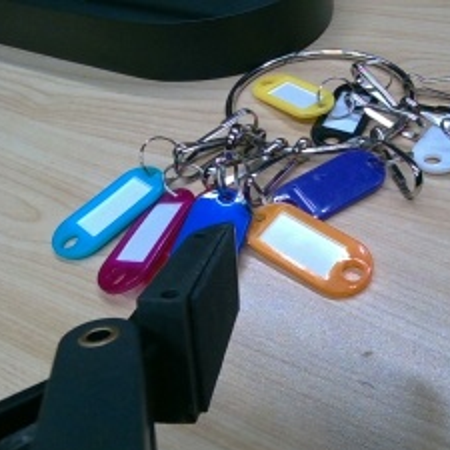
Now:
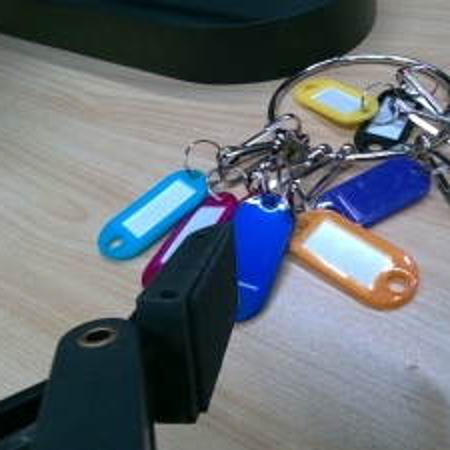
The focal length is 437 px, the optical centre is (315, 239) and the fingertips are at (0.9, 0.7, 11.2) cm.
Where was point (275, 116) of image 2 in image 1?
[232, 112]
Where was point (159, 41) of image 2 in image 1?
[112, 37]
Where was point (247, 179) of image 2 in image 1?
[203, 174]
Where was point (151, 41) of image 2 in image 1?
[104, 37]
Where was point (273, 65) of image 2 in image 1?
[230, 61]
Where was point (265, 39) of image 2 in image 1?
[220, 35]
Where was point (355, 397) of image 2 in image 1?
[312, 384]
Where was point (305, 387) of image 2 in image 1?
[263, 377]
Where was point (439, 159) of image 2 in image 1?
[392, 150]
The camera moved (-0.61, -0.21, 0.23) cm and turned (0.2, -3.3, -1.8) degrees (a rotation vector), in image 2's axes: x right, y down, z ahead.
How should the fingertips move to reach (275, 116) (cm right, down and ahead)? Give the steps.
In image 1: (232, 112)
Lens distortion: small
Without the rotation = (232, 112) rotated by (-0.2, 3.3, 1.8) degrees = (262, 113)
Shift in x = 262 - 275 = -13 px
Pixels from centre = 262 - 315 = -53 px
Depth = (focal length * move right - pixels from centre * move ahead) / shift = (437 * (-0.61) - (-53) * 0.23) / (-13) = (-266.57 - (-12.19)) / (-13) = -254.38 / (-13) = 19.6 cm
Right of the camera = (x - centre x) * depth / focal length = (275 - 315) * 19.6 / 437 = -1.8 cm
Down from the camera = (y - centre y) * depth / focal length = (116 - 239) * 19.6 / 437 = -5.5 cm
Offset = (right, down, depth) - fingertips = (-1.8, -5.5, 19.6) - (0.9, 0.7, 11.2) = (-2.7, -6.2, 8.4) cm
Between the fingers? no
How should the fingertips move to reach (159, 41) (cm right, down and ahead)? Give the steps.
In image 1: (112, 37)
Lens distortion: small
Without the rotation = (112, 37) rotated by (-0.2, 3.3, 1.8) degrees = (148, 38)
Shift in x = 148 - 159 = -11 px
Pixels from centre = 148 - 315 = -167 px
Depth = (focal length * move right - pixels from centre * move ahead) / shift = (437 * (-0.61) - (-167) * 0.23) / (-11) = (-266.57 - (-38.41)) / (-11) = -228.16 / (-11) = 20.7 cm
Right of the camera ~ -7.5 cm
Down from the camera ~ -9.6 cm
Offset = (right, down, depth) - fingertips = (-7.5, -9.6, 20.7) - (0.9, 0.7, 11.2) = (-8.4, -10.3, 9.5) cm
Between the fingers? no
